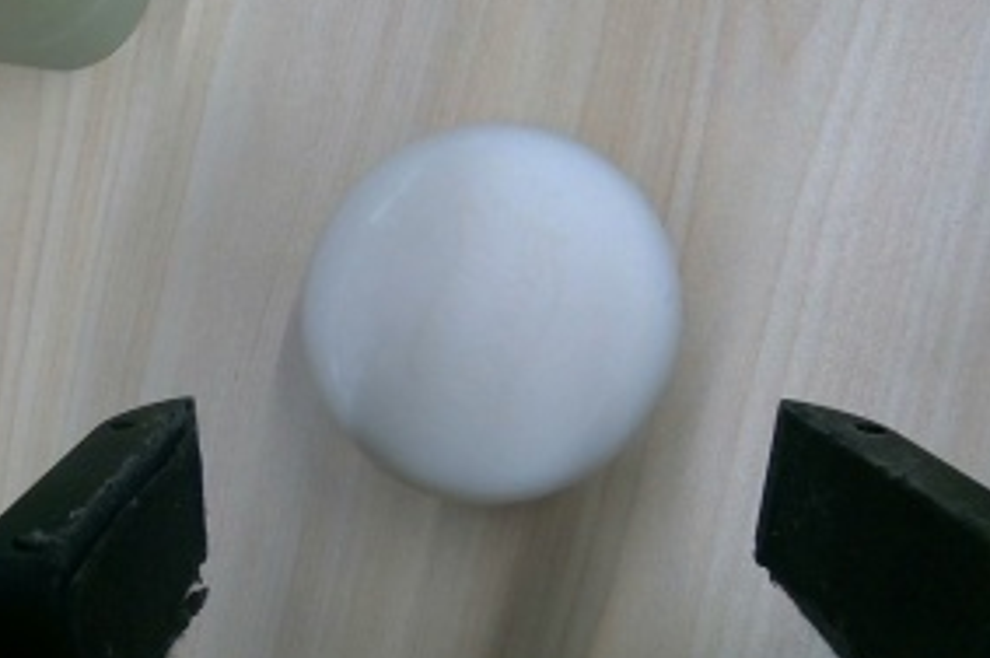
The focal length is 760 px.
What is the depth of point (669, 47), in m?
0.154
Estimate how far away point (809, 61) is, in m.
0.150
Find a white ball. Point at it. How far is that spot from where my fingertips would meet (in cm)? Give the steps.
Where the fingertips would meet: at (485, 439), depth ~ 11.2 cm
White ball: at (491, 313), depth ~ 12.3 cm
Forward = object depth - fingertip depth = 12.3 - 11.2 = 1.1 cm
Right of the fingertips ~ 0.2 cm
Down from the fingertips ~ -2.0 cm
Straight-line distance = sqrt(forward**2 + right**2 + down**2) = sqrt(1.1**2 + 0.2**2 + (-2.0)**2) = 2.3 cm
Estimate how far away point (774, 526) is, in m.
0.093
